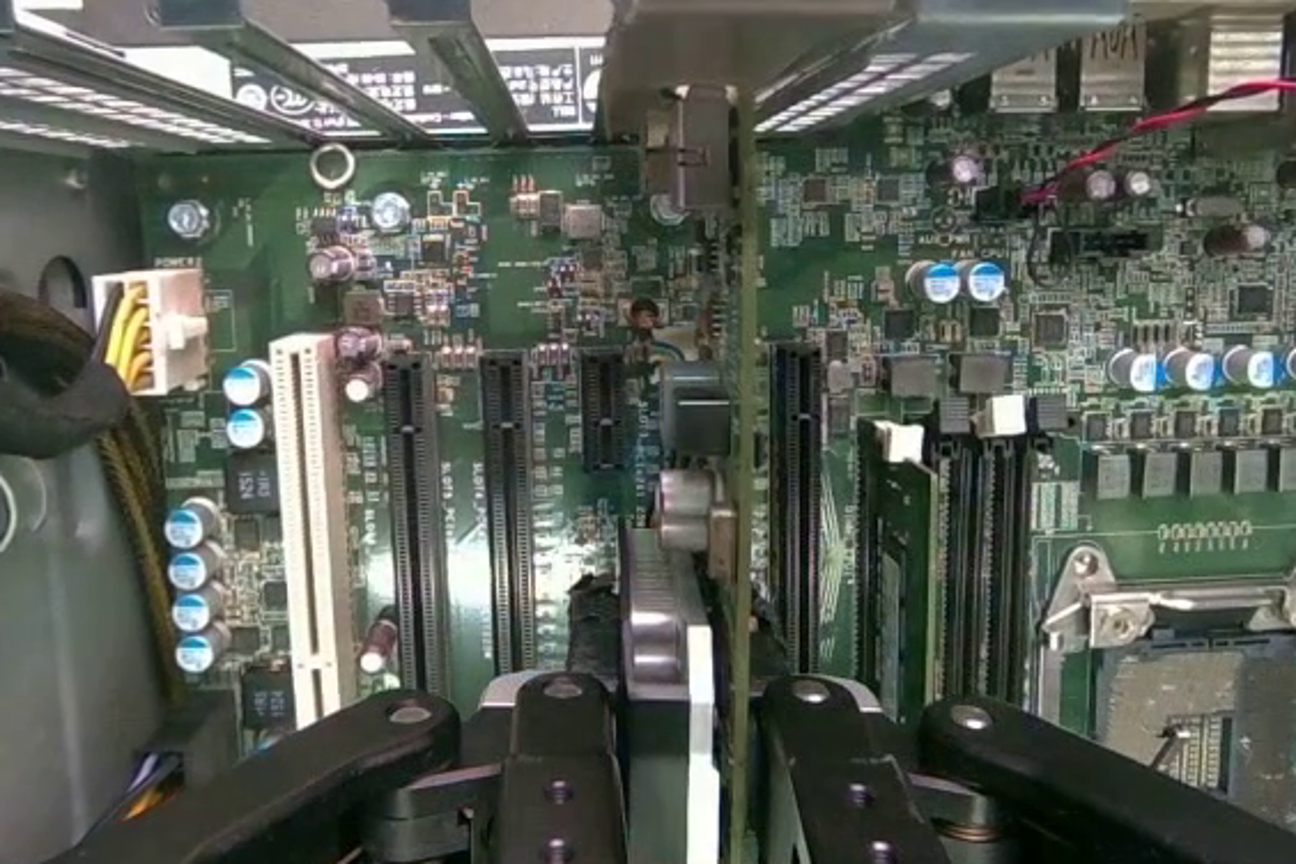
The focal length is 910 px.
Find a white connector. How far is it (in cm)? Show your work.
Location: (175, 290)
Opposite edges: (146, 272), (158, 393)
Size in the image = √((158 − 146)² + (393 − 272)²) = 122 px
Physical size ≈ 2.3 cm
Distance from the camera = focal length × physical size ÷ size in the image = 910 × 2.3 ÷ 122 = 17.2 cm
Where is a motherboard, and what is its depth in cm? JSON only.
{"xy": [1136, 419], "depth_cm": 19.9}
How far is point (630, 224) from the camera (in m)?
0.191
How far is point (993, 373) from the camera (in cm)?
19.3
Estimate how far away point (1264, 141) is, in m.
0.174
